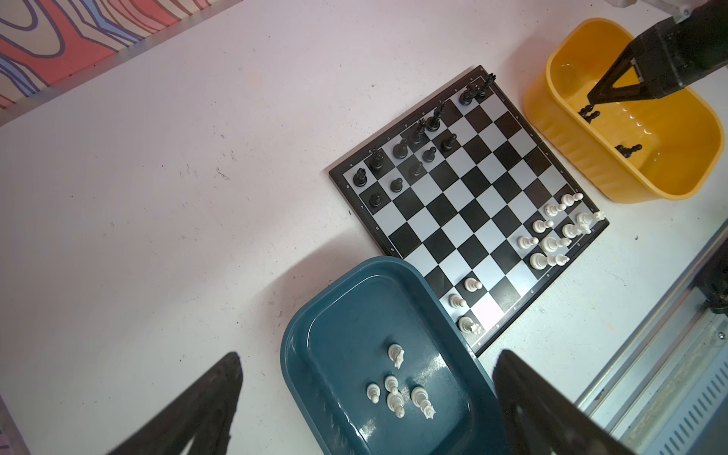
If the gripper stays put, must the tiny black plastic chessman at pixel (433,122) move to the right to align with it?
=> No.
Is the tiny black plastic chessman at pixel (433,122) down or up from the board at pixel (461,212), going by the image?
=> up
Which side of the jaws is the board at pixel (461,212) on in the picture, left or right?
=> right
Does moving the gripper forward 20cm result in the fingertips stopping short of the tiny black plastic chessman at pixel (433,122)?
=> Yes.
